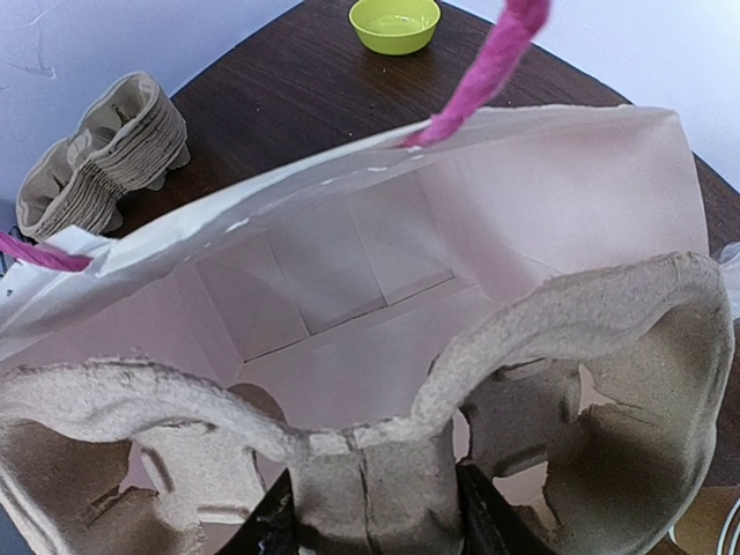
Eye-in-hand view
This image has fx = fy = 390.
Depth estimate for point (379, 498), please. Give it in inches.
2.6 inches
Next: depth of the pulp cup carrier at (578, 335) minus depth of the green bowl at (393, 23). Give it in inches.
-15.4 inches
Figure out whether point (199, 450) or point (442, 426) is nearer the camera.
point (442, 426)
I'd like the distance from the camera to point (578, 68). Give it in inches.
16.9 inches
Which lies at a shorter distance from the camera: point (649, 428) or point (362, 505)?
point (362, 505)
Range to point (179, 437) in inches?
3.5 inches
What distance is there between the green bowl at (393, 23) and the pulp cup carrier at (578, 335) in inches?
20.7 inches
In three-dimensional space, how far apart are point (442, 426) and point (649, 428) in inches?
3.3 inches
